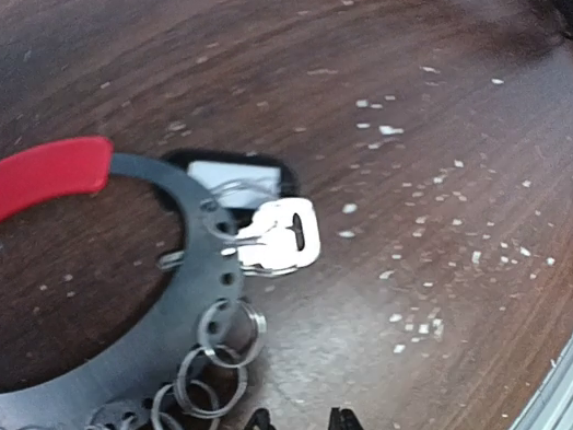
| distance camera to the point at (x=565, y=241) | 20 cm |
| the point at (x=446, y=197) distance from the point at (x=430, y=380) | 8 cm |
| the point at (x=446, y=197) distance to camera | 16 cm |
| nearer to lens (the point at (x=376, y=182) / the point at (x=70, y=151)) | the point at (x=70, y=151) |
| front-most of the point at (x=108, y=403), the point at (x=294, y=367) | the point at (x=108, y=403) |
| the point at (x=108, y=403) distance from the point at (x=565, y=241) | 27 cm |
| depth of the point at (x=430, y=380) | 14 cm |
